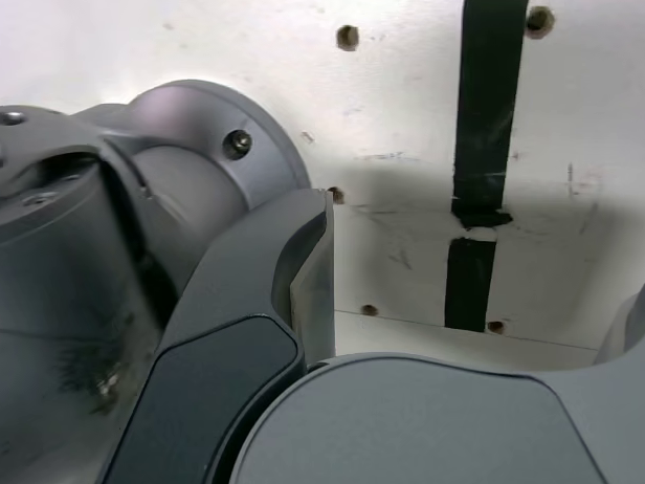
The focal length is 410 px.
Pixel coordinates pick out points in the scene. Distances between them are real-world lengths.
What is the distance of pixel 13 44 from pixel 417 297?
8.94 inches

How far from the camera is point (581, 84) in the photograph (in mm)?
131

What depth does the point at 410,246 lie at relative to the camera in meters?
0.184

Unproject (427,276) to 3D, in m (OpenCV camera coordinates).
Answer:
(0.049, 0.016, 0.190)

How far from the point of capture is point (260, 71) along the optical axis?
0.160 m

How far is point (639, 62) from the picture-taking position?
0.406ft

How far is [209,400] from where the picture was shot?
2.46 inches

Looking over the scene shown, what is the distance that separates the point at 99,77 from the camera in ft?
0.607

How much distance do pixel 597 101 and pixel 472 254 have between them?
0.071m

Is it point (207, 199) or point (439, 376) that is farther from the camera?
point (207, 199)

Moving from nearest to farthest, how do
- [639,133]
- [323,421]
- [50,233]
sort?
[323,421] < [50,233] < [639,133]

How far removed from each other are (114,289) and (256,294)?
5.4 cm

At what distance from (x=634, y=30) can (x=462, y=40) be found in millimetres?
48

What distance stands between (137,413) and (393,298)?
0.155 metres

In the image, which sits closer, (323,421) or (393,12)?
(323,421)

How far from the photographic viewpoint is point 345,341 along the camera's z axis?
23.1 cm

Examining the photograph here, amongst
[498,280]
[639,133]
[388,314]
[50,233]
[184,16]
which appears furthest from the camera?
[388,314]

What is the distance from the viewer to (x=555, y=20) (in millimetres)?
124

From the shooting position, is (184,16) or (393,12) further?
(184,16)

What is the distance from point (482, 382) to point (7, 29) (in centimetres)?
24.4

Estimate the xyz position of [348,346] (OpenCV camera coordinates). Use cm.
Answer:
(1.5, 5.9, 23.3)

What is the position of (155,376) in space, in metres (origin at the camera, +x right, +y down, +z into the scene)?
(-0.028, 0.022, 0.067)

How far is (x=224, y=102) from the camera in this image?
0.163 metres
